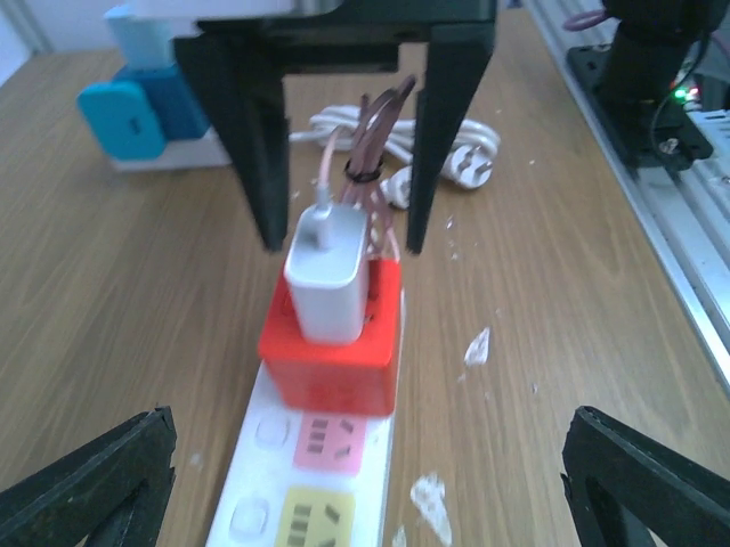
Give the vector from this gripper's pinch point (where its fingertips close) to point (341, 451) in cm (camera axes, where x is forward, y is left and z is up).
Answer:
(12.7, 1.2, -5.2)

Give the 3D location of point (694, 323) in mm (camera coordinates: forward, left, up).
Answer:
(282, -210, -28)

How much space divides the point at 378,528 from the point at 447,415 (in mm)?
79

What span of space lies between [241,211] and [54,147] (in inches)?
10.41

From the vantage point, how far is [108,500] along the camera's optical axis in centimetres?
7.2

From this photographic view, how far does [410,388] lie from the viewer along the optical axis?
0.894 feet

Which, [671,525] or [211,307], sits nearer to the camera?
[671,525]

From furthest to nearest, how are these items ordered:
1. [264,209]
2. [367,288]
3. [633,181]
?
[633,181] > [367,288] > [264,209]

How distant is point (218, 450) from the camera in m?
0.259

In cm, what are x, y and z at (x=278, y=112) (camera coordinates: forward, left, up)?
(18.0, 3.4, 6.7)

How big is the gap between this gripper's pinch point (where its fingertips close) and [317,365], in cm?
10.0

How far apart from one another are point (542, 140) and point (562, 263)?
0.148 meters

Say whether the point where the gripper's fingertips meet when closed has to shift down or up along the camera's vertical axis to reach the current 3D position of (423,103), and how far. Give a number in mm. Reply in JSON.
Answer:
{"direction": "up", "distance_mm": 90}

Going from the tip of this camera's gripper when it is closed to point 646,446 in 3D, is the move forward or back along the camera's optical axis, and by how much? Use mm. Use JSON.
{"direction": "back", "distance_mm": 24}

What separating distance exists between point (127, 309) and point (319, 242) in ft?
0.755

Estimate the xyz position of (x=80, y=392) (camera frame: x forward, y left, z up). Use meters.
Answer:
(0.292, 0.186, -0.075)

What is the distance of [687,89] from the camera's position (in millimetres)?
428

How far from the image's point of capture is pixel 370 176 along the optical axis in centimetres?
19.8

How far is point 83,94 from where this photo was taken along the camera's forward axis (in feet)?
1.165

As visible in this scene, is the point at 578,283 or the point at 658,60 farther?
the point at 658,60

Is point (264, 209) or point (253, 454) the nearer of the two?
point (264, 209)

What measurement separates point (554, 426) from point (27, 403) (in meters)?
0.330

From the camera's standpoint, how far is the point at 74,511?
6.4cm

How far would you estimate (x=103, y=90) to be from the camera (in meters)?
0.353

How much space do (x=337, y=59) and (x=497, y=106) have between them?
0.330 meters

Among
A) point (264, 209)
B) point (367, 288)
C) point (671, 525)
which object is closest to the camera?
point (671, 525)

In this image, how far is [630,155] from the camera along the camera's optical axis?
1.235 feet
